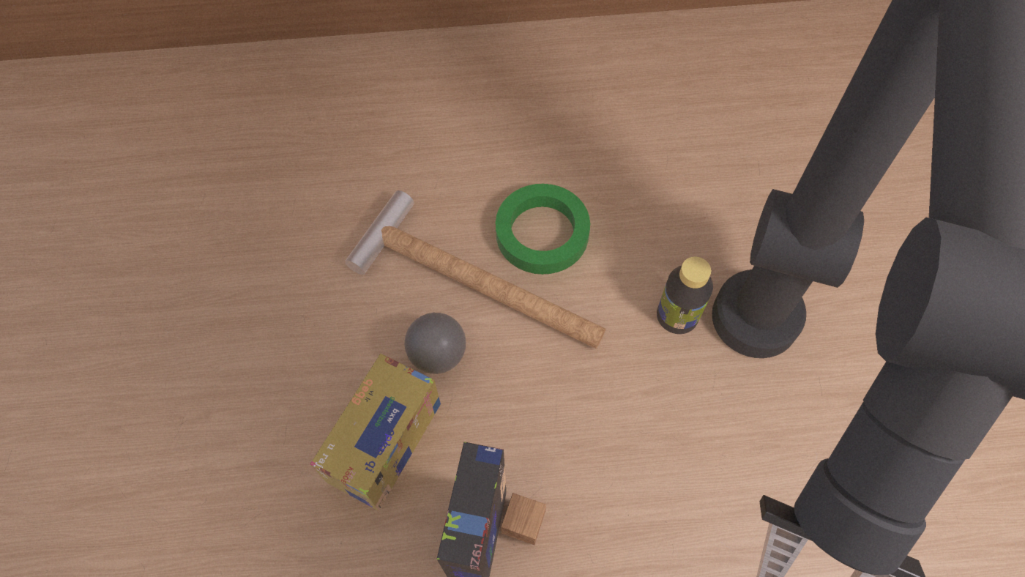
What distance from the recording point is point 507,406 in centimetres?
87.5

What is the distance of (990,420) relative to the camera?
1.293 feet

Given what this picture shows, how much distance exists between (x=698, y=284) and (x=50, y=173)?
0.81 m

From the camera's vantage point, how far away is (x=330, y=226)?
3.218ft

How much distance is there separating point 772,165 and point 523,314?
0.38 meters

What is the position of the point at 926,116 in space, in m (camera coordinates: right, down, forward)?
(0.540, -0.224, 1.050)

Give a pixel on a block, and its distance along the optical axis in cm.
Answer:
(523, 518), 78.6 cm

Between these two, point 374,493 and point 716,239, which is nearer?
point 374,493

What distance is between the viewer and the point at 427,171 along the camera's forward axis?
40.02 inches

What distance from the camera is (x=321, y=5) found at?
107.3 cm

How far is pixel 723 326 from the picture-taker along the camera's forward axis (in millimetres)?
885

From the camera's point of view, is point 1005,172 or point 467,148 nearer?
point 1005,172

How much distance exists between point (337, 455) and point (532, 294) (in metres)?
0.28

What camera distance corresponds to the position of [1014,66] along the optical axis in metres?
0.40

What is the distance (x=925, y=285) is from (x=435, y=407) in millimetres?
573

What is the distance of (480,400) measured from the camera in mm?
878

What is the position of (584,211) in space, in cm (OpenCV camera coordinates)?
(8.6, -9.1, 95.9)

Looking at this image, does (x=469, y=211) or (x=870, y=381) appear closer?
(x=870, y=381)

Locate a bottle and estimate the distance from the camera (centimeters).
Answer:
[685,296], 84.0 centimeters
